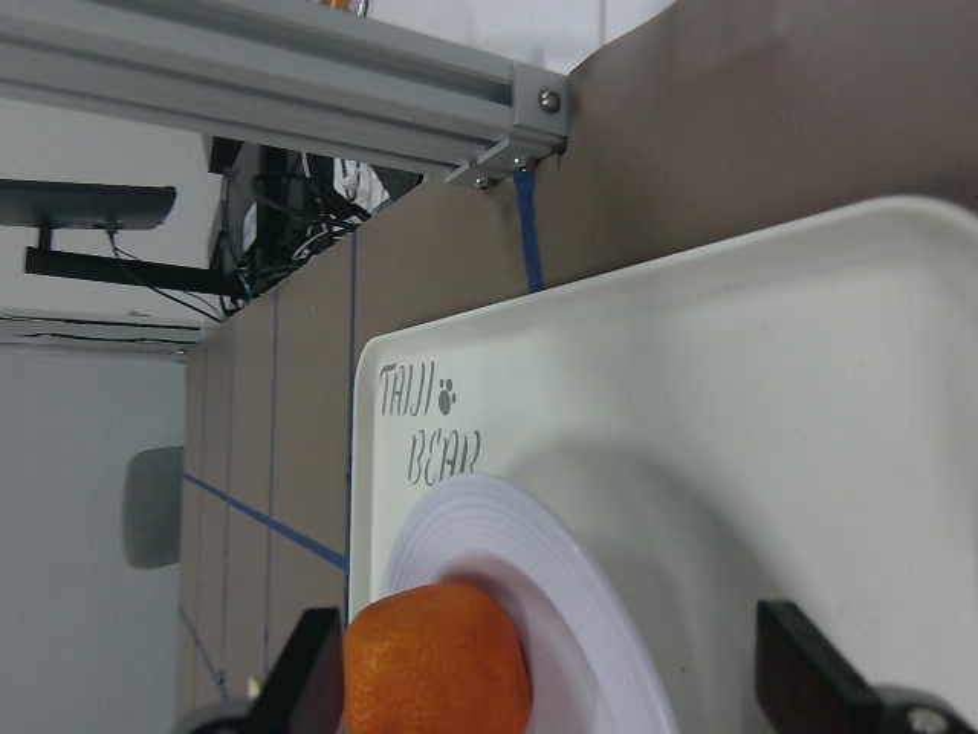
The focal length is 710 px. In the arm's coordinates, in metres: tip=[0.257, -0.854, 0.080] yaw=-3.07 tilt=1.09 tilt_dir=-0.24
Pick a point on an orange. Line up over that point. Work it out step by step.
Orange: pixel (433, 656)
Going straight down, the gripper lands at: (766, 600)
Offset right in the image ~ -0.100 m
Offset up in the image ~ -0.026 m
Image right, in the arm's axes = (cos(yaw), sin(yaw)) = (cos(-3.07), sin(-3.07)) = (-0.997, -0.072)
Image up, in the arm's axes = (-sin(yaw), cos(yaw)) = (0.072, -0.997)
Move = offset right * image right + offset up * image up = -0.100 * (-0.997, -0.072) + (-0.026) * (0.072, -0.997) = (0.098, 0.033) m
Target = tip + move = (0.257, -0.854) + (0.098, 0.033) = (0.355, -0.821) m
Length of the move = sqrt(0.098**2 + 0.033**2) = 0.103 m
Lined up before the move (within 0.02 m)? 0.103 >= 0.02, so no
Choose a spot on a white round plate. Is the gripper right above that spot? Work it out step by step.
White round plate: pixel (477, 531)
Going straight down, the gripper lands at: (766, 600)
Offset right in the image ~ -0.105 m
Offset up in the image ~ 0.017 m
Image right, in the arm's axes = (cos(yaw), sin(yaw)) = (cos(-3.07), sin(-3.07)) = (-0.997, -0.072)
Image up, in the arm's axes = (-sin(yaw), cos(yaw)) = (0.072, -0.997)
Move = offset right * image right + offset up * image up = -0.105 * (-0.997, -0.072) + 0.017 * (0.072, -0.997) = (0.106, -0.009) m
Target = tip + move = (0.257, -0.854) + (0.106, -0.009) = (0.363, -0.863) m
Length of the move = sqrt(0.106**2 + (-0.009)**2) = 0.106 m
Lined up (within 0.02 m)? 0.106 >= 0.02, so no
